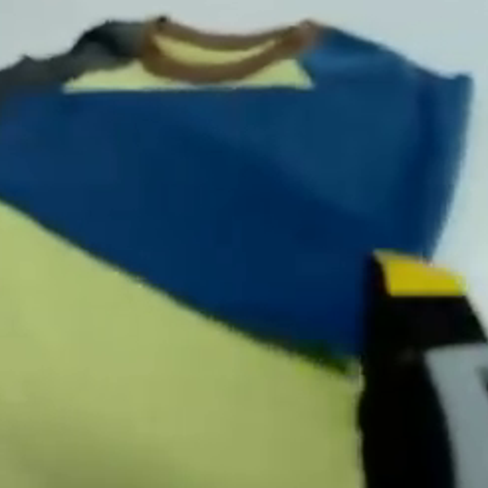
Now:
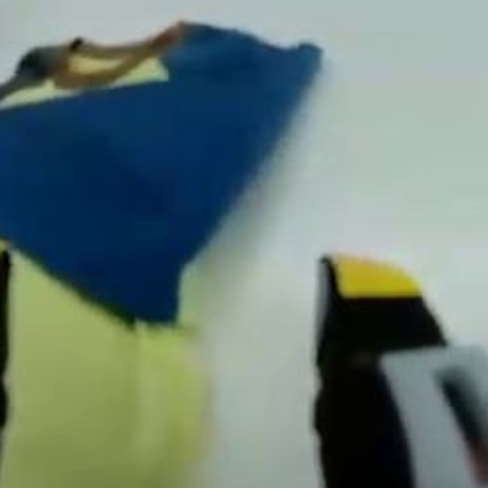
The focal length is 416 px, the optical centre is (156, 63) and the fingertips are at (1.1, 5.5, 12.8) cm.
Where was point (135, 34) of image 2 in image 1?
[242, 25]
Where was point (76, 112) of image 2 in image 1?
[190, 110]
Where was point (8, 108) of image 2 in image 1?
[86, 92]
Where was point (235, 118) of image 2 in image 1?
[401, 145]
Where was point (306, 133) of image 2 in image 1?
[467, 168]
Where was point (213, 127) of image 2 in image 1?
[385, 154]
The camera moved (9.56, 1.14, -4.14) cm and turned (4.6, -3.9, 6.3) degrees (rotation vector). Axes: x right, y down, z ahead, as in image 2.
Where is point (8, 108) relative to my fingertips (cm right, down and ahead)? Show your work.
Same point in image 1: (86, 92)
Lens distortion: small
Corrected for the turn = (86, 92) rotated by (-4.6, 3.9, -6.3) degrees = (120, 131)
Parallax in x = 120 − 8 = 112 px
Pixels from centre = 120 − 156 = -36 px
Depth = (focal length × move right − pixels from centre × move ahead) / parallax = (416 × 9.56 − (-36) × (-4.14)) / 112 = (3976.96 − 149.04) / 112 = 3827.92 / 112 = 34.2 cm
Right of the camera ≈ -12.7 cm
Down from the camera ≈ 3.9 cm
From the fingertips = (right, down, depth) − fingertips = (-12.7, 3.9, 34.2) − (1.1, 5.5, 12.8) = (-13.8, -1.6, 21.4) cm
Would closing now pinch that exact spot? no
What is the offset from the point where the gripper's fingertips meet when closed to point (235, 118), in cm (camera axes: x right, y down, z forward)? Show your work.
Same point in image 1: (401, 145)
Lens distortion: too large to triangulate
Estimated depth ≈ 20.1 cm
Right of the camera = (x − centre x) × depth / focal length = (235 − 156) × 20.1 / 416 = 3.8 cm
Down from the camera = (y − centre y) × depth / focal length = (118 − 63) × 20.1 / 416 = 2.7 cm
From the fingertips = (right, down, depth) − fingertips = (3.8, 2.7, 20.1) − (1.1, 5.5, 12.8) = (2.7, -2.8, 7.3) cm
Would closing now pinch that exact spot? no
